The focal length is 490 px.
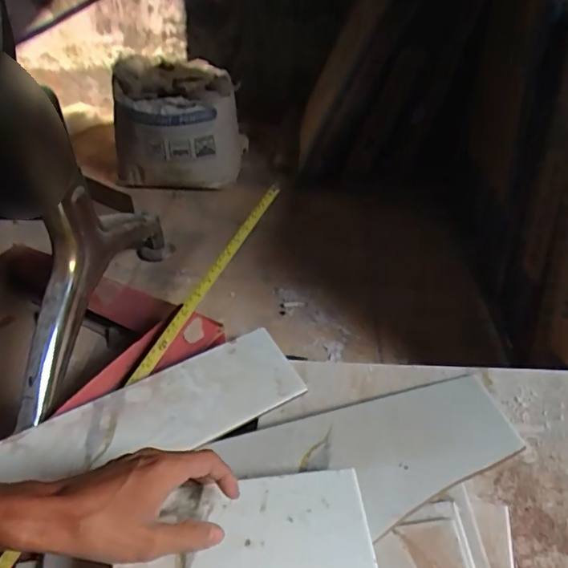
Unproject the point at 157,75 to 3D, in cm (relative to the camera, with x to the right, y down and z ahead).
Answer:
(-24.1, -39.9, 93.3)

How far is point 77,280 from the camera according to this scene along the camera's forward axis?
553mm

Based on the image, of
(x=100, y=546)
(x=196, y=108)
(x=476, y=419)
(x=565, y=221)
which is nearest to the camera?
(x=100, y=546)

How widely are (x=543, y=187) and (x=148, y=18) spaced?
3.343 ft

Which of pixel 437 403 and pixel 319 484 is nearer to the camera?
pixel 319 484

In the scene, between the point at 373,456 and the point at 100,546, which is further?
the point at 373,456

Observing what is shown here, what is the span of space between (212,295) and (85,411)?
309 millimetres

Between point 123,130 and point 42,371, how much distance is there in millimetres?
588

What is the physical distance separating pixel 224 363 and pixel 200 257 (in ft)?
1.113

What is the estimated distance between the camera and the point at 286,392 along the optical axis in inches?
20.77

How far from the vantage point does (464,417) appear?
47.2 centimetres

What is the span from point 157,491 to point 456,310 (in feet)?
1.661

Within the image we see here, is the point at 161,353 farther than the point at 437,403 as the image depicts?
Yes

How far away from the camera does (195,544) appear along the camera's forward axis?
33.6 cm

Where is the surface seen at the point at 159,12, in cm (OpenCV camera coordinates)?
(-30.0, -65.3, 117.7)

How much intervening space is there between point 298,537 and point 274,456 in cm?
9.6

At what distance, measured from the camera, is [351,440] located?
471mm

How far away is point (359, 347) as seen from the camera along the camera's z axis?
2.261ft

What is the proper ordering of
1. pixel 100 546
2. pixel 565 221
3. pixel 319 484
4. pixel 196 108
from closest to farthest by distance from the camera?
pixel 100 546 → pixel 319 484 → pixel 565 221 → pixel 196 108

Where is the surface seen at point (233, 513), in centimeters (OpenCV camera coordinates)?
(-4.1, 18.5, 39.6)

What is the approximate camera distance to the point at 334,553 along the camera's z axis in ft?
1.229

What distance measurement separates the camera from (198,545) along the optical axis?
13.31 inches

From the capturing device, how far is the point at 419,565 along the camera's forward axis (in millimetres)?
393
